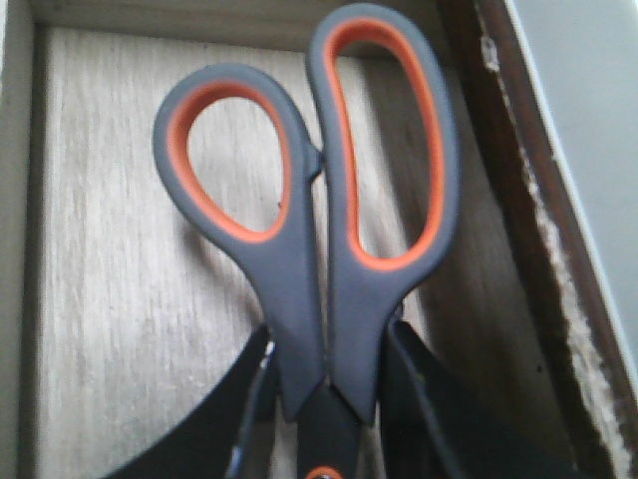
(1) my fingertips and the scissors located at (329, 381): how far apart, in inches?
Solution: 0.9
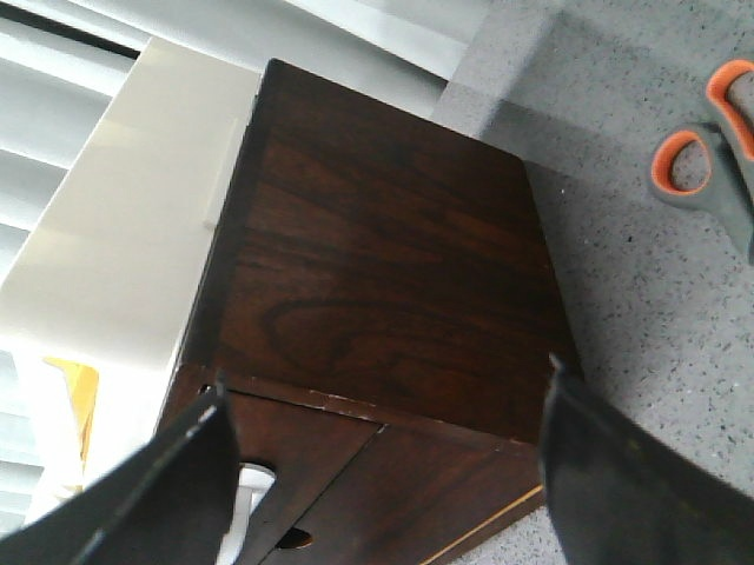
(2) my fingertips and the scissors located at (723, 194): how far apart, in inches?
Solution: 8.5
